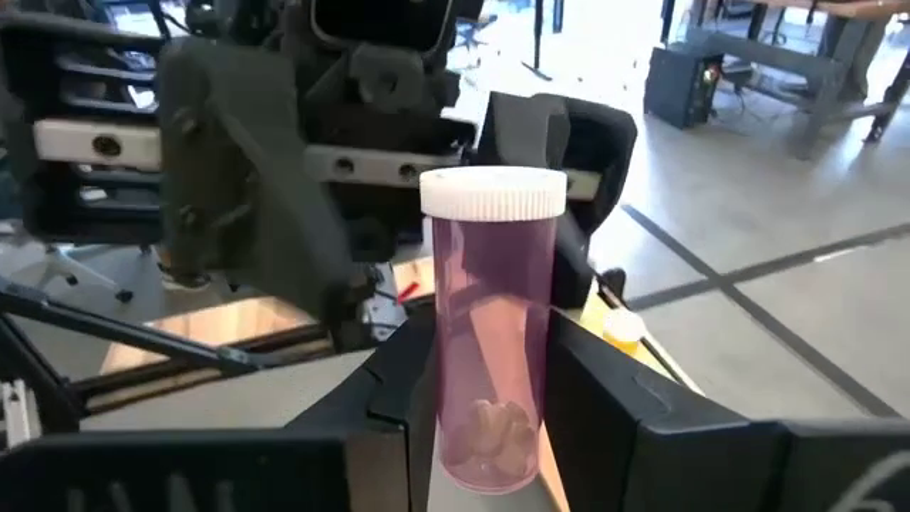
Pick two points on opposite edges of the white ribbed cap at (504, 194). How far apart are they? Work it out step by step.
Actual size ~ 2.4 cm
Opposite edges: (421, 194), (565, 194)
Size in pixels = 565 - 421 = 144 px
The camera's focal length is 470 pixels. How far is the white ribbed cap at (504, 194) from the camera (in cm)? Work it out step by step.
Distance = focal length * actual size / size in pixels = 470 * 2.4 / 144 = 7.8 cm
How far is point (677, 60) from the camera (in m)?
3.241
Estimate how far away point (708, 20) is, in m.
3.445
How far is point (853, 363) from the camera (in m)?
1.607
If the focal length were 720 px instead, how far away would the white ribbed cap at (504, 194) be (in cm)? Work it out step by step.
Distance = focal length * actual size / size in pixels = 720 * 2.4 / 144 = 12.0 cm
